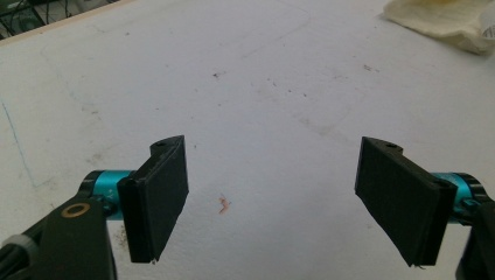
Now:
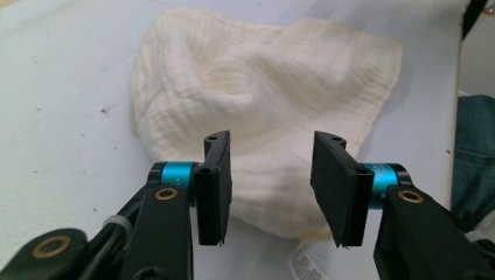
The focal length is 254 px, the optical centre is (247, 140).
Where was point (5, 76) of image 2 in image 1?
[149, 39]
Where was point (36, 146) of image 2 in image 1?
[161, 91]
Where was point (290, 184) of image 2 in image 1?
hidden
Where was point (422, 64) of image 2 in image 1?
out of view
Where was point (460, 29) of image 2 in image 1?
out of view
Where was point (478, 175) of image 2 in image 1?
out of view
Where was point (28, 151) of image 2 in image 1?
[155, 93]
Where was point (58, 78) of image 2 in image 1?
[185, 46]
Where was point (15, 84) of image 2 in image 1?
[154, 45]
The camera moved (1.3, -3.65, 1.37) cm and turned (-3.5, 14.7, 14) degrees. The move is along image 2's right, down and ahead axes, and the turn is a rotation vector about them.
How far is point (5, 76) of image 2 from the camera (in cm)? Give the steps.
Same point in image 1: (149, 39)
Lens distortion: small
With the camera's turn undone = (149, 39) rotated by (3.5, -14.7, -14) degrees = (30, 43)
Disparity in y = 43 - 76 = -33 px
Pixels from centre = 43 - 140 = -97 px
Depth = (focal length * move down - pixels from centre * move ahead) / disparity = (254 * (-3.65) - (-97) * 1.37) / (-33) = (-927.1 - (-132.89)) / (-33) = -794.21 / (-33) = 24.1 cm
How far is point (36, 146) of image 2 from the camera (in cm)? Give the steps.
Same point in image 1: (161, 91)
Lens distortion: small
With the camera's turn undone = (161, 91) rotated by (3.5, -14.7, -14) degrees = (65, 101)
Disparity in y = 101 - 146 = -45 px
Pixels from centre = 101 - 140 = -39 px
Depth = (focal length * move down - pixels from centre * move ahead) / disparity = (254 * (-3.65) - (-39) * 1.37) / (-45) = (-927.1 - (-53.43)) / (-45) = -873.67 / (-45) = 19.4 cm
